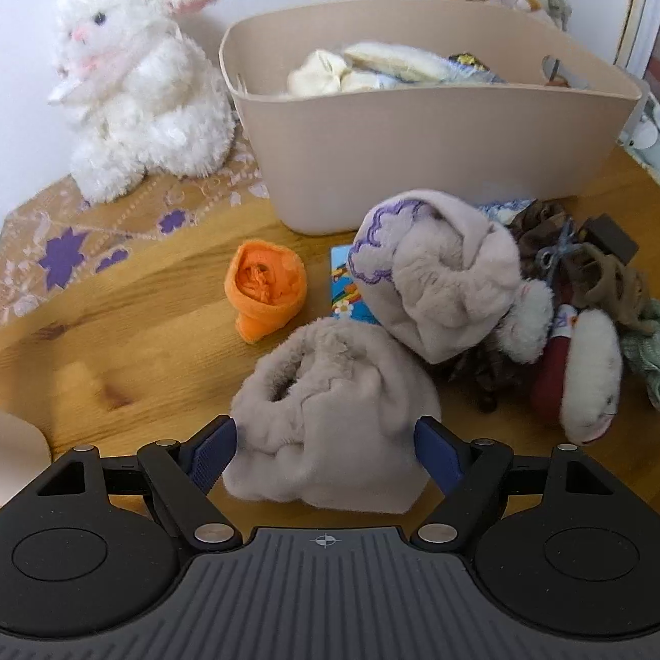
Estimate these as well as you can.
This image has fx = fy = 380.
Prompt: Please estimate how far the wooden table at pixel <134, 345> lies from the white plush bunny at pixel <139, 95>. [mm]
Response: Looks like 194 mm.

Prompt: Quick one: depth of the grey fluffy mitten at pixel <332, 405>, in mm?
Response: It's about 136 mm away.

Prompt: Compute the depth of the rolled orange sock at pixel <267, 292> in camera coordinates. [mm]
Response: About 224 mm from the camera.

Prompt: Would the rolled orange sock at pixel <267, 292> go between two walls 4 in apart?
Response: Yes

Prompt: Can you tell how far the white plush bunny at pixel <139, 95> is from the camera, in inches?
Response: Roughly 8.9 in from the viewpoint.

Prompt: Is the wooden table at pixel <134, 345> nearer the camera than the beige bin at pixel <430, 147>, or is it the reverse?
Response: The beige bin is in front.

